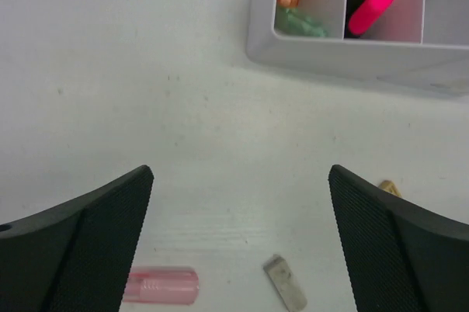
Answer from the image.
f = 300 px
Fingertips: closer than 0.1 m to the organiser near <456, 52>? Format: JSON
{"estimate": false}
